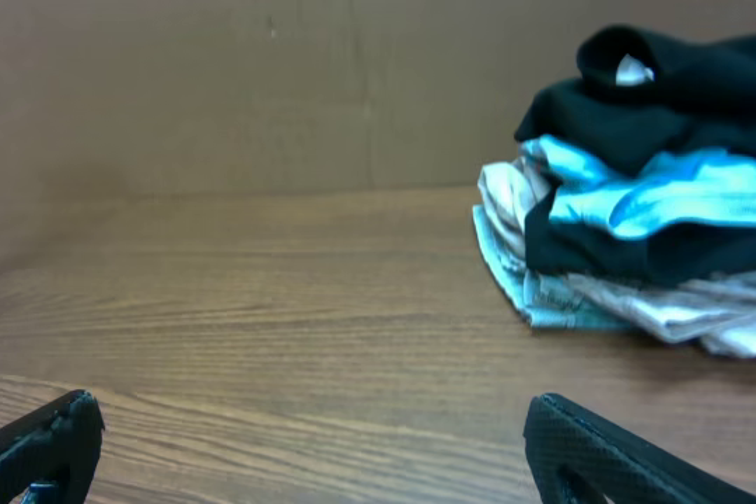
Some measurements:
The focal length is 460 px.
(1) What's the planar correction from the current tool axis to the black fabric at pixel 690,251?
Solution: Right by 23.5 cm, down by 4.6 cm.
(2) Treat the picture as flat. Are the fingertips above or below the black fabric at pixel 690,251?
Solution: Below.
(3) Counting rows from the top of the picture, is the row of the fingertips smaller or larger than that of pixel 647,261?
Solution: Larger.
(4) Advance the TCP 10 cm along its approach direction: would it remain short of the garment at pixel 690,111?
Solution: Yep.
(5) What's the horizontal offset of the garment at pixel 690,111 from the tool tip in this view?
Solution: Right by 23.6 cm.
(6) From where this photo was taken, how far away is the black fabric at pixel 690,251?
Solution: 28.0 cm.
